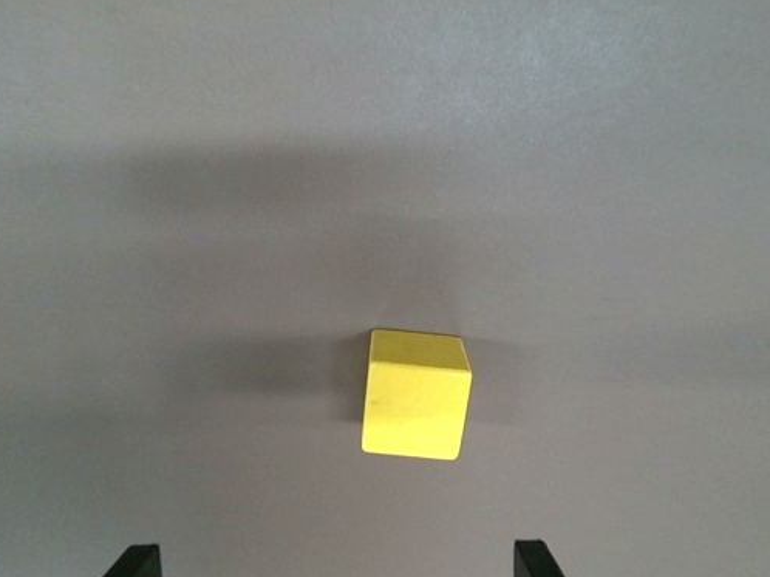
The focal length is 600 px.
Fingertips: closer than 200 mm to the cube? Yes
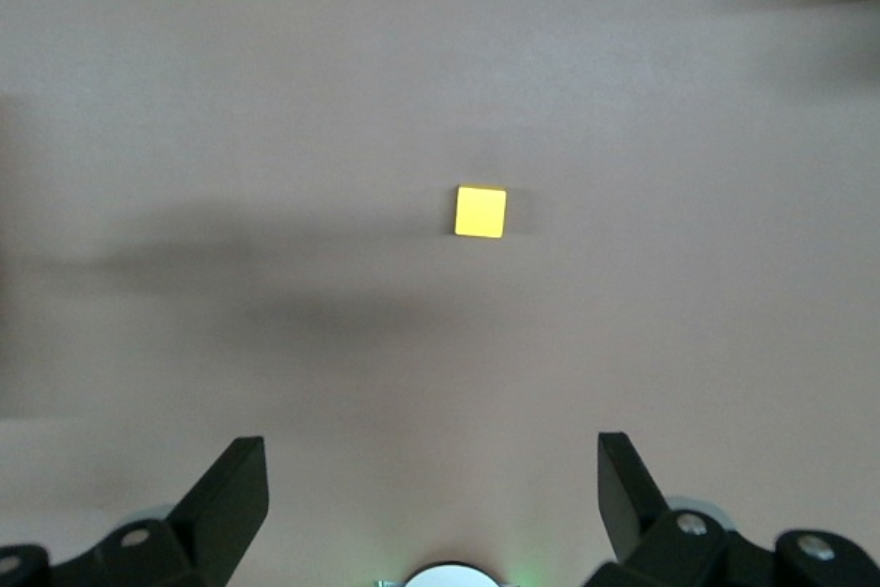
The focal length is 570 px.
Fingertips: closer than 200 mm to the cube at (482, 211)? No
